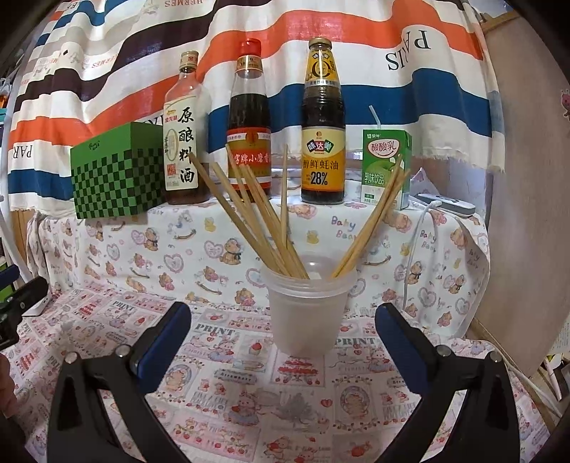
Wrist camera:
The real-world distance between the power strip located at (449,203) and the spot at pixel (443,105) is approximately 14.5 cm.
The real-world distance between the translucent plastic cup located at (307,316) and the patterned tablecloth located at (228,384) is approximately 10.5 cm.
The real-world distance between the spot at pixel (195,93) and the spot at pixel (163,242) is approximately 22.5 cm.
The real-world distance between the spot at pixel (209,333) and the spot at pixel (415,229) is approximately 30.3 cm.
The real-world distance between the spot at pixel (383,322) and the spot at pixel (177,242) is approximately 28.0 cm.
